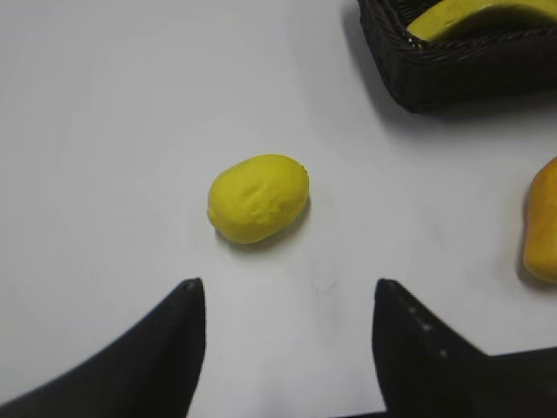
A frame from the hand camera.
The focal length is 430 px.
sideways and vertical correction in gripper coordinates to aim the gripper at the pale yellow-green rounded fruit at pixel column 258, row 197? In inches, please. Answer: In the gripper's frame, pointing the fingers straight at the pale yellow-green rounded fruit at pixel column 258, row 197 calls for a shift of 0.8 in to the left and 1.6 in down.
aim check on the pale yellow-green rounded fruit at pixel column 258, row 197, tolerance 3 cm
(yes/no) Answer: No
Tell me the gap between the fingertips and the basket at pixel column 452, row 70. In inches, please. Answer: The fingertips are 11.7 in from the basket at pixel column 452, row 70.
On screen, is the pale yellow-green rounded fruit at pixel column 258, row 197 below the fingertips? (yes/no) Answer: No.
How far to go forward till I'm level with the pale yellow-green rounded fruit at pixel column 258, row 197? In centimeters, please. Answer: It's 20.0 cm.
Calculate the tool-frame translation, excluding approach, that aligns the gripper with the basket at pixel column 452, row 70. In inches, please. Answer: The alignment correction needed for the basket at pixel column 452, row 70 in the end effector's frame is 5.3 in to the right and 1.8 in up.
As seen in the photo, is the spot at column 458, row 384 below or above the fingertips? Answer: The spot at column 458, row 384 appears below the fingertips in the photo.
